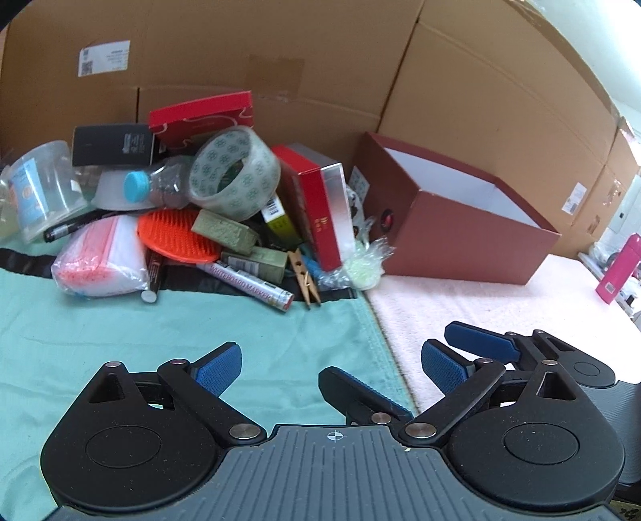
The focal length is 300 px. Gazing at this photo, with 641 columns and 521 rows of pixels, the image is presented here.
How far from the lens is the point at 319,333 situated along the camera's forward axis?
0.784ft

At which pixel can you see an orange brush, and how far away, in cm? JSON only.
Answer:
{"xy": [176, 233], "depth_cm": 25.1}

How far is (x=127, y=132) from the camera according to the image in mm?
213

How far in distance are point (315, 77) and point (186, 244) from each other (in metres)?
0.252

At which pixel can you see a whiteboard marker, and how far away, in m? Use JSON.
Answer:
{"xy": [252, 282], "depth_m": 0.244}

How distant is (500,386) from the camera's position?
0.270ft

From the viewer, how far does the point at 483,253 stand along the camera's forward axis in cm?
32.7

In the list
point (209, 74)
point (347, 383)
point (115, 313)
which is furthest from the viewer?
point (209, 74)

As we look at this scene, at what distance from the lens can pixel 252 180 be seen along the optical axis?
241 millimetres

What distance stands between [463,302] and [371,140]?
227 millimetres

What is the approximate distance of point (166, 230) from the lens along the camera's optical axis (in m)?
0.244

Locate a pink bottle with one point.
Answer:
[614,269]

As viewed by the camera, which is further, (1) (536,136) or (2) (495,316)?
(1) (536,136)

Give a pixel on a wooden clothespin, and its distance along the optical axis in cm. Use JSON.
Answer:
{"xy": [303, 276], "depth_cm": 26.5}

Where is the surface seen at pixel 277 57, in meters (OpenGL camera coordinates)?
(-0.065, 0.253, -0.285)

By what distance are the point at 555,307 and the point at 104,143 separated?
63.6 centimetres

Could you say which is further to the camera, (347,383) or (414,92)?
(414,92)

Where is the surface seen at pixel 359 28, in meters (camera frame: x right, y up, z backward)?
(0.033, 0.300, -0.278)

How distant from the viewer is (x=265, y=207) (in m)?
0.272

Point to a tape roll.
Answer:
(234,174)

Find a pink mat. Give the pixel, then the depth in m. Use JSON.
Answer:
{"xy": [481, 304], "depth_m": 0.327}

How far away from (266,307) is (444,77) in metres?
0.385

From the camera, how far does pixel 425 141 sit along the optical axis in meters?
0.406
